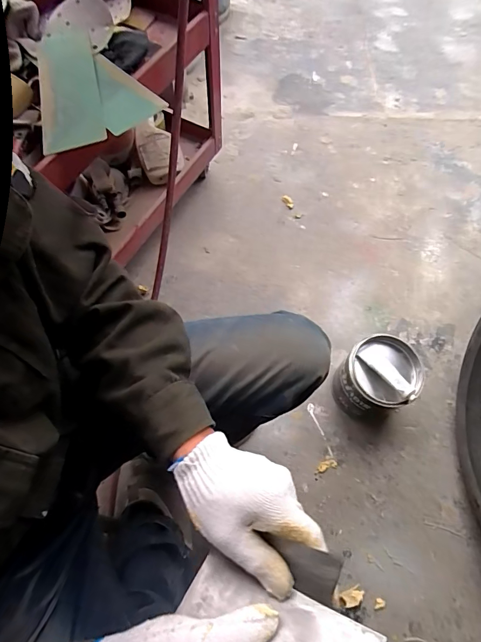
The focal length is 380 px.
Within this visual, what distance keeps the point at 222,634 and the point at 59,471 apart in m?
0.235

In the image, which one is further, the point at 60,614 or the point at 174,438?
the point at 60,614

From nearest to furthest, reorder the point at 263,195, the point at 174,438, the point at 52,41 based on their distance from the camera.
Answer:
the point at 174,438 < the point at 52,41 < the point at 263,195

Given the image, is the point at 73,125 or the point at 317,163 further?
the point at 317,163

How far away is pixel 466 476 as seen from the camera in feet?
2.646

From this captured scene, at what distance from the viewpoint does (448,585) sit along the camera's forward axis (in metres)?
0.738

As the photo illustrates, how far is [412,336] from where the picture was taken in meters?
0.968

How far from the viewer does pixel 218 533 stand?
0.953 feet

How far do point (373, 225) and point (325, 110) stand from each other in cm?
46.9

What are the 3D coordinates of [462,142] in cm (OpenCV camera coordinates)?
(72.5, -58.2, 123.2)

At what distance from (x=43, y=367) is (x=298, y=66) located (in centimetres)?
140.2

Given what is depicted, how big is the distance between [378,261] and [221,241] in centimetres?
43.9

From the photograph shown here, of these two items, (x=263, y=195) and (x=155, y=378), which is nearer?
(x=155, y=378)

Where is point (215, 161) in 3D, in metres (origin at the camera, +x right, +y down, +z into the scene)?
(-0.077, -0.491, 1.158)

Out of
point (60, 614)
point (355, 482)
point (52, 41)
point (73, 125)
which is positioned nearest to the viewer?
point (60, 614)

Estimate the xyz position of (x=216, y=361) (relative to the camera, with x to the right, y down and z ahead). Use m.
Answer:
(-0.031, 0.052, 0.487)

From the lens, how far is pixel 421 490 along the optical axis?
0.809 meters

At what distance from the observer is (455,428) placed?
0.848 meters

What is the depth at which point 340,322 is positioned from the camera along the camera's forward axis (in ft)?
3.238

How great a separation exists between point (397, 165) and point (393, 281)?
420 mm

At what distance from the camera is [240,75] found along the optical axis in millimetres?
1294

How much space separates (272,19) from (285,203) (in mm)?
906

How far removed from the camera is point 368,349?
794 mm
